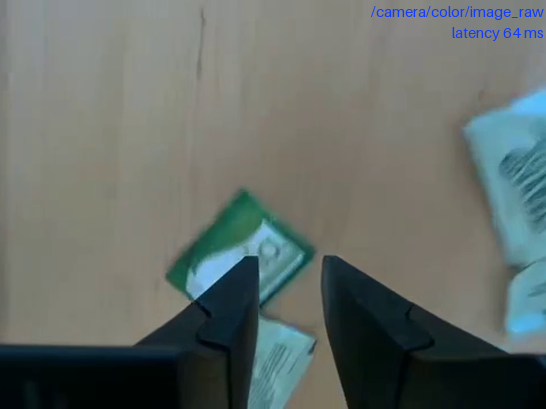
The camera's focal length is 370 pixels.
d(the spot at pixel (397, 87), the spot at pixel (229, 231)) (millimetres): 81
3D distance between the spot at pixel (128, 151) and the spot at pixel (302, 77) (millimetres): 71
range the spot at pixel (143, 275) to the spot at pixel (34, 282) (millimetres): 48
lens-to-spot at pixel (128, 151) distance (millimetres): 137
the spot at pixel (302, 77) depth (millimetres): 134
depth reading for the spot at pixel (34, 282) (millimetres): 147
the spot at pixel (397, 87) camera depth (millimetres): 135
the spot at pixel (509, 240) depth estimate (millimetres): 146
